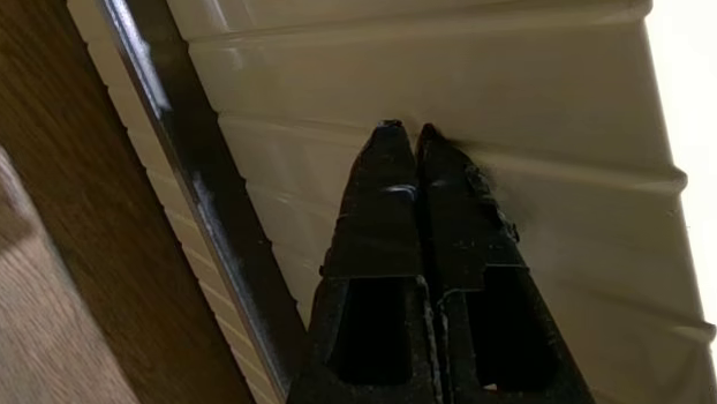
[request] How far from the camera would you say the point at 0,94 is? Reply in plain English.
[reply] The point at 0,94 is at a depth of 42.4cm.
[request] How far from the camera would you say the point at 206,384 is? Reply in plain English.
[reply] The point at 206,384 is at a depth of 51.9cm.
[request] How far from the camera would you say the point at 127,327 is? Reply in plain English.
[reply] The point at 127,327 is at a depth of 48.4cm.
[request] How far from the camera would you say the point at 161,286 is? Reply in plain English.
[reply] The point at 161,286 is at a depth of 49.2cm.
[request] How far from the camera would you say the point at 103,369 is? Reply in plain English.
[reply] The point at 103,369 is at a depth of 48.1cm.
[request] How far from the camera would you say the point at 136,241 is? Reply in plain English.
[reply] The point at 136,241 is at a depth of 47.8cm.
